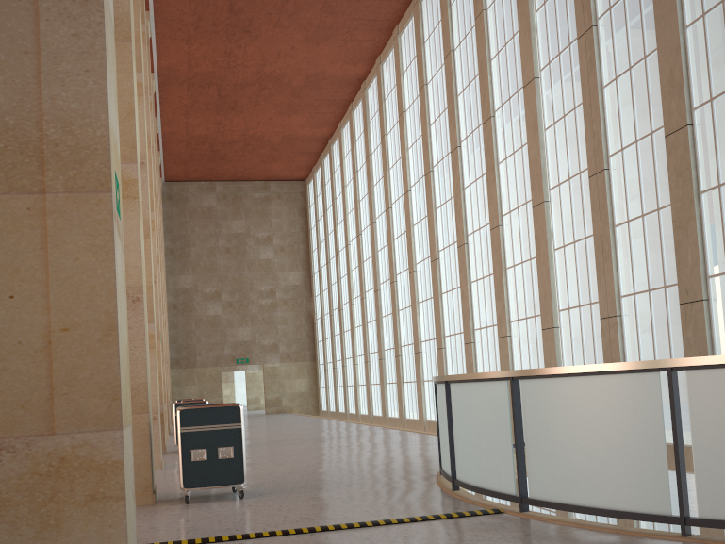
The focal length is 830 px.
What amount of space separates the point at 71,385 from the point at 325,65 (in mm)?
36149

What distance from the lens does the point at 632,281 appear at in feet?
62.7

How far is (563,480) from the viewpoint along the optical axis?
938cm

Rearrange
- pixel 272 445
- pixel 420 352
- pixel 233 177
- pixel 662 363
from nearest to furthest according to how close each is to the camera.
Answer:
pixel 662 363 < pixel 272 445 < pixel 420 352 < pixel 233 177

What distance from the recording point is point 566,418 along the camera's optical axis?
9.37 meters

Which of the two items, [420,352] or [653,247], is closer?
[653,247]

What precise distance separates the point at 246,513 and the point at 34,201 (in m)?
6.04

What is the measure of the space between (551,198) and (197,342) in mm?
41437

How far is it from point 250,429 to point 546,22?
22780mm

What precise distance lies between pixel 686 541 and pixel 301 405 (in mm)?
54264

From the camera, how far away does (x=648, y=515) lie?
8337 mm

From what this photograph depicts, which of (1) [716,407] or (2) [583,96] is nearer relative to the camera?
(1) [716,407]

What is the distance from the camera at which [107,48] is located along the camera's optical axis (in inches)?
302

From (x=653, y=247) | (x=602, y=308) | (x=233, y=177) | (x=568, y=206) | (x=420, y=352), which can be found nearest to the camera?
(x=653, y=247)

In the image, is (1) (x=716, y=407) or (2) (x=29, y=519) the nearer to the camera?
(2) (x=29, y=519)

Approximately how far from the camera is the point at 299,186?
63312 mm

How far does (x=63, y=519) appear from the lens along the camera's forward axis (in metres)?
6.88

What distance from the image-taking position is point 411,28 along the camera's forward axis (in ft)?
117

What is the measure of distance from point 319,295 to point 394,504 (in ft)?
161

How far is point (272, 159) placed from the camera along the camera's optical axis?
57402mm

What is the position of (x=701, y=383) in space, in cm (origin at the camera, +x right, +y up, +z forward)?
(329, -108, 800)

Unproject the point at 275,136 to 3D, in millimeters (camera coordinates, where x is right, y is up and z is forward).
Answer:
(-5349, 8335, 52225)

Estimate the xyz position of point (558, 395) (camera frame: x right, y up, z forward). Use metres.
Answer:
(2.25, -1.42, 9.49)
